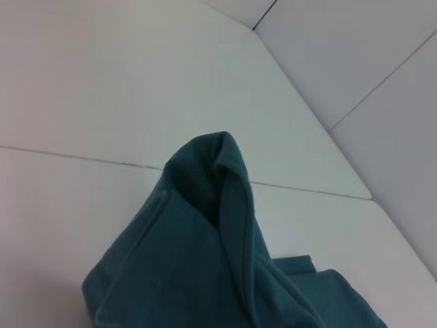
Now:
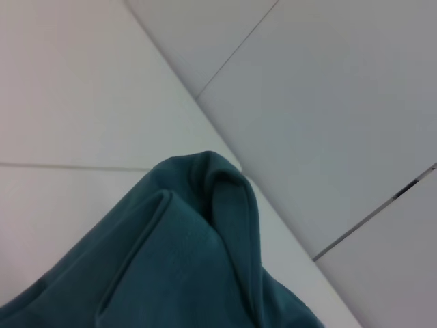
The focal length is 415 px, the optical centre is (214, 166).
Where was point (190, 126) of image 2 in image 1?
[327, 156]
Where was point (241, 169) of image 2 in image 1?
[370, 196]
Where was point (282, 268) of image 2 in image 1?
[412, 283]
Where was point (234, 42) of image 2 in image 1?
[369, 86]
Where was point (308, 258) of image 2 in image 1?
[433, 279]
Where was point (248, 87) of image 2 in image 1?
[380, 125]
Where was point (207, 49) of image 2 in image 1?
[343, 91]
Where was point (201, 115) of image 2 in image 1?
[334, 147]
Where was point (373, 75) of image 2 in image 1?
out of view
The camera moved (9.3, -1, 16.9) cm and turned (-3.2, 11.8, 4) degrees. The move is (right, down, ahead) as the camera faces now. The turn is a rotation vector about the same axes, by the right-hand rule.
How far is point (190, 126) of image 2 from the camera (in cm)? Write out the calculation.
Match in image 1: (327, 156)
Lens distortion: small
Without the rotation = (327, 156) rotated by (3.2, -11.8, -4) degrees = (237, 129)
Disparity in x = 237 − 190 = 47 px
Pixels from centre = 237 − 214 = 23 px
Depth = (focal length × move right − pixels from centre × move ahead) / disparity = (415 × 9.3 − 23 × 16.9) / 47 = (3859.5 − 388.7) / 47 = 3470.8 / 47 = 73.8 cm
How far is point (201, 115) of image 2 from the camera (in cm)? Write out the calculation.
Match in image 1: (334, 147)
Lens distortion: small
Without the rotation = (334, 147) rotated by (3.2, -11.8, -4) degrees = (243, 120)
Disparity in x = 243 − 201 = 42 px
Pixels from centre = 243 − 214 = 29 px
Depth = (focal length × move right − pixels from centre × move ahead) / disparity = (415 × 9.3 − 29 × 16.9) / 42 = (3859.5 − 490.1) / 42 = 3369.4 / 42 = 80.2 cm
